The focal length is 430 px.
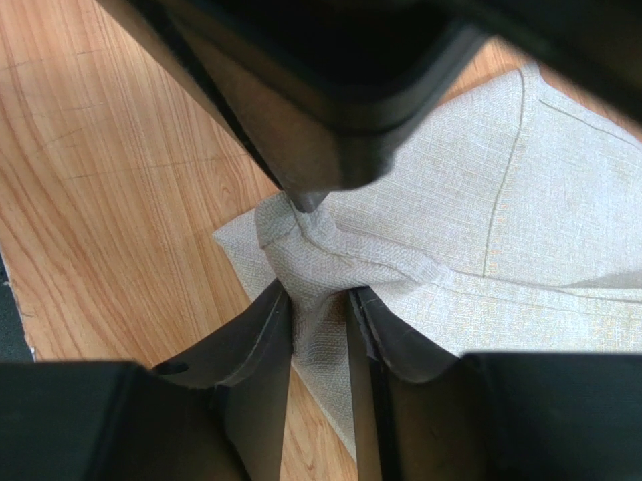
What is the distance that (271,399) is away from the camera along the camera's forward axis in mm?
102

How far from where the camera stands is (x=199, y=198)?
0.573 ft

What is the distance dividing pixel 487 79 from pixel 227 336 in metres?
0.237

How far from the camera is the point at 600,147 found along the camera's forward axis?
0.988 feet

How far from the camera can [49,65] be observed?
156 mm

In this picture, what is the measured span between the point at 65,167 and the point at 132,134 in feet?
0.088

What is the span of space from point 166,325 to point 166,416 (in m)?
0.126

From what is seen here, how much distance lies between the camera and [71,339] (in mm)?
149

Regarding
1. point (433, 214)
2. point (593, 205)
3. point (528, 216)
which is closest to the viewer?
point (433, 214)

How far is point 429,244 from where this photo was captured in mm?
217

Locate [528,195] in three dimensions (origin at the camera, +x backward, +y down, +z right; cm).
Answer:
(-26.2, -2.8, 12.7)

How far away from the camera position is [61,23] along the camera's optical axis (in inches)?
6.28

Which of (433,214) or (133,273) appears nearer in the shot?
(133,273)

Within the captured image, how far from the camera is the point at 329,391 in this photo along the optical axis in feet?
0.557

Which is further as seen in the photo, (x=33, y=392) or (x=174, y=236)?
(x=174, y=236)

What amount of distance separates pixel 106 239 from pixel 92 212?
0.037 ft

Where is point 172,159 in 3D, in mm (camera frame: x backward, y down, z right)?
(-172, -33, -59)

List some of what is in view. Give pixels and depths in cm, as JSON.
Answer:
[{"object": "napkin", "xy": [541, 210], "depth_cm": 26.5}]
